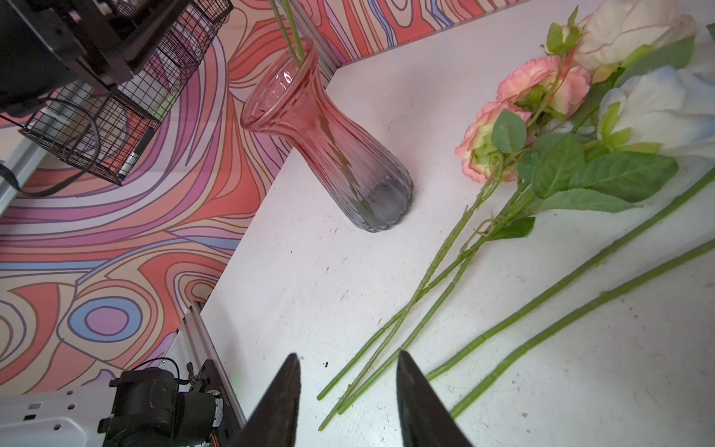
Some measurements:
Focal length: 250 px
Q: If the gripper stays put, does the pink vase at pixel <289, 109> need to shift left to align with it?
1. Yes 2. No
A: 2
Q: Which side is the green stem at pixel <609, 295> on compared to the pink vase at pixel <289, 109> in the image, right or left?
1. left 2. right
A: 2
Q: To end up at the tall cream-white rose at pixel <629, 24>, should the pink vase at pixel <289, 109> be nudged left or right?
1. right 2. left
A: 1
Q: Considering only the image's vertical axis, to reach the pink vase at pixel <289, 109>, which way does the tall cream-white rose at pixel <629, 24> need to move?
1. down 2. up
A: 1
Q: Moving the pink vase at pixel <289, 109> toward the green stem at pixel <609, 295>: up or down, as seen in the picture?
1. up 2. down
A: 2
